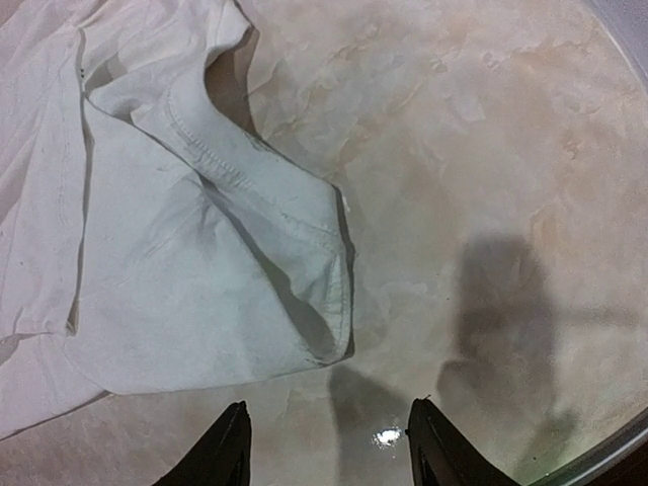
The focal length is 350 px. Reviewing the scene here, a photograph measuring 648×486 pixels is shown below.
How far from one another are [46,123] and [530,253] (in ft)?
1.008

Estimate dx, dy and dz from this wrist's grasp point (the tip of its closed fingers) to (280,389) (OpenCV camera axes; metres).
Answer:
(-0.023, 0.018, 0.061)

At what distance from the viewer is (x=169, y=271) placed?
0.522ft

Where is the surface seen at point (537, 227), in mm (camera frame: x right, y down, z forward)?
(97, -7, 138)

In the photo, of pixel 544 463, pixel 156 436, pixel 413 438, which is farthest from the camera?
pixel 156 436

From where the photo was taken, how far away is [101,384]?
0.492 feet

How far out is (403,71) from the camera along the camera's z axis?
15.1 centimetres

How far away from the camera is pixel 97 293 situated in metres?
0.166

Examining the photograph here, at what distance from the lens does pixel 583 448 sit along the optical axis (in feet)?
0.414

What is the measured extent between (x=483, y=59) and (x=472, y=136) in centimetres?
4.4

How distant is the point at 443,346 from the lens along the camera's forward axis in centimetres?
14.3

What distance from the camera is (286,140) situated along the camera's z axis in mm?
159

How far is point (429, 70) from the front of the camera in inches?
5.86

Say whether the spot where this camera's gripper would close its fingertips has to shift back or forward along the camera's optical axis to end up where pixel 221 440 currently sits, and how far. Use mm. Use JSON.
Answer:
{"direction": "back", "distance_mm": 24}

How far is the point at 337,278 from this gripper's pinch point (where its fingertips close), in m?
0.066

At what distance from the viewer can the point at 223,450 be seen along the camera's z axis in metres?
0.068

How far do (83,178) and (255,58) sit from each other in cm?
12.4

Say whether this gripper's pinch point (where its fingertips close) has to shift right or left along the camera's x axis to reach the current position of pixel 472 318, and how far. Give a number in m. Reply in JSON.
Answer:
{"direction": "right", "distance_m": 0.064}

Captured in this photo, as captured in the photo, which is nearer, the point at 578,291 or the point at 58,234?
the point at 578,291

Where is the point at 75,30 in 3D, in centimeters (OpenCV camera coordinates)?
(-19.9, -16.8, 18.9)

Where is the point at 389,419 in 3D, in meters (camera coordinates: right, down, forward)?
(0.030, 0.083, 0.146)

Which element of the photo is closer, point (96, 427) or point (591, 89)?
point (591, 89)

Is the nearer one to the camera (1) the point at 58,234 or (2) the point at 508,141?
(2) the point at 508,141

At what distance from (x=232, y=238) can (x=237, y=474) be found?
93 millimetres

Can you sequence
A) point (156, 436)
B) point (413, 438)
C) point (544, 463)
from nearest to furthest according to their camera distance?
point (413, 438), point (544, 463), point (156, 436)

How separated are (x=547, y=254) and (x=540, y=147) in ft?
0.167

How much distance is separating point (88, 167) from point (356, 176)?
0.159 metres
